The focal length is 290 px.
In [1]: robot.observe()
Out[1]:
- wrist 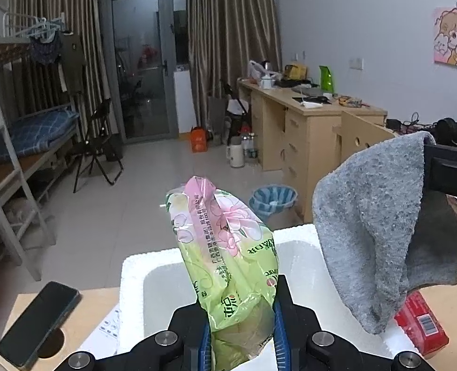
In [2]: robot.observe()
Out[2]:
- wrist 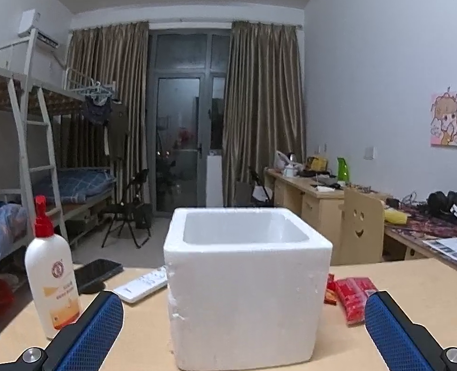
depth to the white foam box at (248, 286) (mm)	276
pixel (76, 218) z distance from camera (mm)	2849
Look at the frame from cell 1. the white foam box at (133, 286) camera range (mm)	196
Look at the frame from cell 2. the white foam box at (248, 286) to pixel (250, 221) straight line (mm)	165
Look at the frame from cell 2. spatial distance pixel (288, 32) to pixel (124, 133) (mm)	2606
